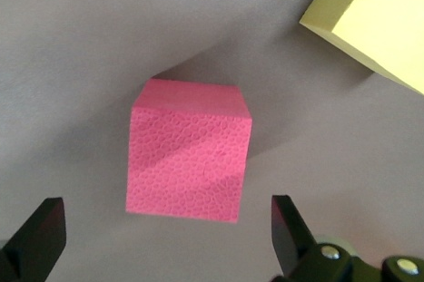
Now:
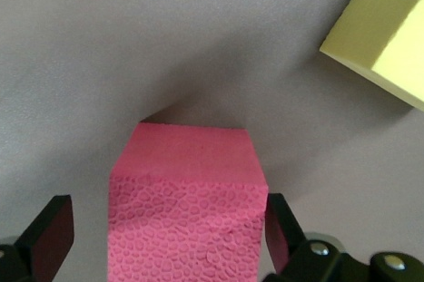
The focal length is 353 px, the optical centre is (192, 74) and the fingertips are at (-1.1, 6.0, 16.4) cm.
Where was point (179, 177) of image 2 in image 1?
[185, 111]
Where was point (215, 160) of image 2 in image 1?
[212, 102]
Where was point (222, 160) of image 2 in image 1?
[218, 103]
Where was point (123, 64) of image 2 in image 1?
[138, 30]
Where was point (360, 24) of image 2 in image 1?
out of view
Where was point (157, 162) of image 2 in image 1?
[167, 102]
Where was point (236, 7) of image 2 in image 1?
out of view
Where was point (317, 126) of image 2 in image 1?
[295, 85]
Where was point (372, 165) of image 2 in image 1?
[339, 119]
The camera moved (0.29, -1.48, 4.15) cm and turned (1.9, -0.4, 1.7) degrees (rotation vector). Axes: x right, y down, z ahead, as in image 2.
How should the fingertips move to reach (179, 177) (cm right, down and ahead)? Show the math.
In image 1: (185, 111)
Lens distortion: small
With the camera's turn undone = (185, 111) rotated by (-1.9, 0.4, -1.7) degrees = (189, 123)
Disparity in y = 123 - 177 = -54 px
Pixels from centre = 123 - 74 = 49 px
Depth = (focal length * move down - pixels from centre * move ahead) / disparity = (353 * (-1.48) - 49 * 4.15) / (-54) = (-522.44 - 203.35) / (-54) = -725.79 / (-54) = 13.4 cm
Right of the camera = (x - centre x) * depth / focal length = (179 - 192) * 13.4 / 353 = -0.5 cm
Down from the camera = (y - centre y) * depth / focal length = (177 - 74) * 13.4 / 353 = 3.9 cm
From the fingertips = (right, down, depth) - fingertips = (-0.5, 3.9, 13.4) - (-1.1, 6.0, 16.4) = (0.6, -2.1, -3.0) cm
Would closing now pinch that exact spot? no
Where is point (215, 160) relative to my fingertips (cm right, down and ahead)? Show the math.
In image 1: (212, 102)
Lens distortion: small
With the camera's turn undone = (212, 102) rotated by (-1.9, 0.4, -1.7) degrees = (216, 113)
Disparity in y = 113 - 160 = -47 px
Pixels from centre = 113 - 74 = 39 px
Depth = (focal length * move down - pixels from centre * move ahead) / disparity = (353 * (-1.48) - 39 * 4.15) / (-47) = (-522.44 - 161.85) / (-47) = -684.29 / (-47) = 14.6 cm
Right of the camera = (x - centre x) * depth / focal length = (215 - 192) * 14.6 / 353 = 1.0 cm
Down from the camera = (y - centre y) * depth / focal length = (160 - 74) * 14.6 / 353 = 3.6 cm
From the fingertips = (right, down, depth) - fingertips = (1.0, 3.6, 14.6) - (-1.1, 6.0, 16.4) = (2.1, -2.4, -1.8) cm
Would closing now pinch that exact spot? no
